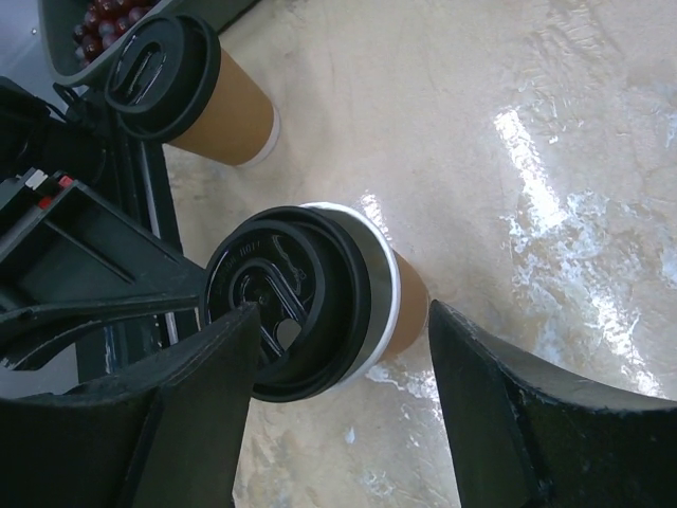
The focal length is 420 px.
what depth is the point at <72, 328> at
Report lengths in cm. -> 22 cm
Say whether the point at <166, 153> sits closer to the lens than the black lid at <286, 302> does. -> No
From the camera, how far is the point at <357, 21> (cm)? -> 32 cm
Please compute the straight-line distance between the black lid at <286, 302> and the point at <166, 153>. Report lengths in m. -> 0.29 m
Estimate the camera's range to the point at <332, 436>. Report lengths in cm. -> 27 cm
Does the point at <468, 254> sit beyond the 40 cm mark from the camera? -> No
